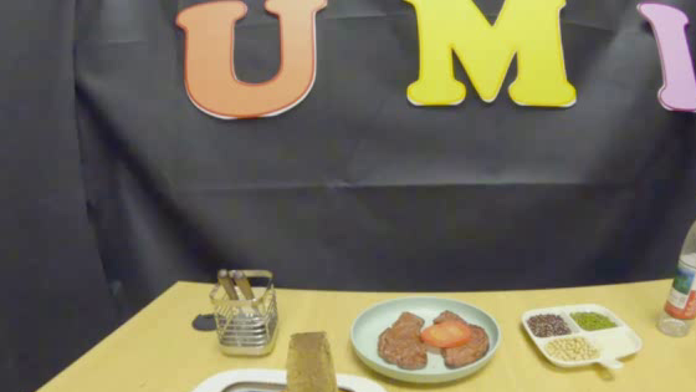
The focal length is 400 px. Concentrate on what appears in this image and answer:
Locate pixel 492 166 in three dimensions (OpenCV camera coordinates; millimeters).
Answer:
(289, -71, 761)

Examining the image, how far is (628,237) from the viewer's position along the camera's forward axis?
0.742m

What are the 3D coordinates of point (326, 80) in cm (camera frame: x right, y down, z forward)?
(-4.2, -26.8, 77.6)

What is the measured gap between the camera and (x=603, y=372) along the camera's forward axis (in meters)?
0.381

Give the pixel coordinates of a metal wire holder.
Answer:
(245, 315)

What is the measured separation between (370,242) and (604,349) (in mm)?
514

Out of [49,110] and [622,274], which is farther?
[622,274]

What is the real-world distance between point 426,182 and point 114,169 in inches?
27.31

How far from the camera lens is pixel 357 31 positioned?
2.479ft

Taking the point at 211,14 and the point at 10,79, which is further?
the point at 211,14

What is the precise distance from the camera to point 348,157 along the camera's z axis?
2.599ft

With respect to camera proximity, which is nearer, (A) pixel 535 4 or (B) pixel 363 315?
(B) pixel 363 315

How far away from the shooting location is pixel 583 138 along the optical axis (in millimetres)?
725

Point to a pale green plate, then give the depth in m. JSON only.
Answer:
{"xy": [374, 337], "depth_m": 0.516}

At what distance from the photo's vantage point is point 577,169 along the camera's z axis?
736 millimetres

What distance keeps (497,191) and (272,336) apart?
1.742 ft

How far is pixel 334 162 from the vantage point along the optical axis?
0.796 meters

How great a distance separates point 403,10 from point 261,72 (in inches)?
12.97

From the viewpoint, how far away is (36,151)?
64.0cm
